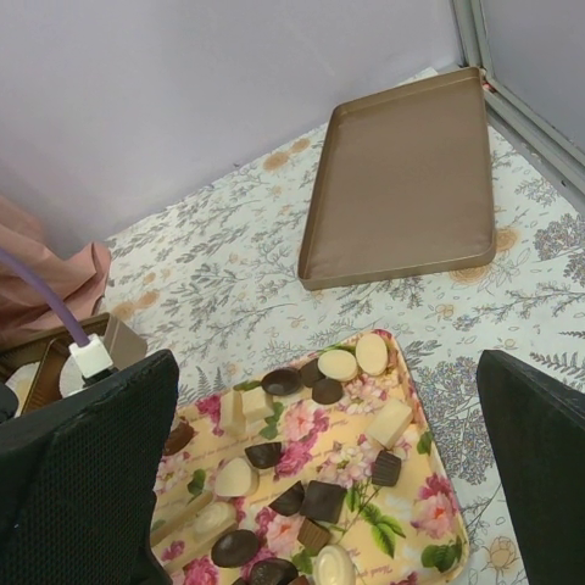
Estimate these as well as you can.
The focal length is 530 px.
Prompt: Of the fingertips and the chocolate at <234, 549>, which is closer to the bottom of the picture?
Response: the chocolate at <234, 549>

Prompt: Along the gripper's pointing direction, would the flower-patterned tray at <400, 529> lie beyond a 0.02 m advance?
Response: yes

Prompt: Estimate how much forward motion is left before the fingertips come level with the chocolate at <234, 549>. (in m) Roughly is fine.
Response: ~0.03 m

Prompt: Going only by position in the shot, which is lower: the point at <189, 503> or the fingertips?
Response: the point at <189, 503>

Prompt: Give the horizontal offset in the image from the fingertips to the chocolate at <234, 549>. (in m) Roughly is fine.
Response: 0.07 m left

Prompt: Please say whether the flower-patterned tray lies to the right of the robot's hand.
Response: yes

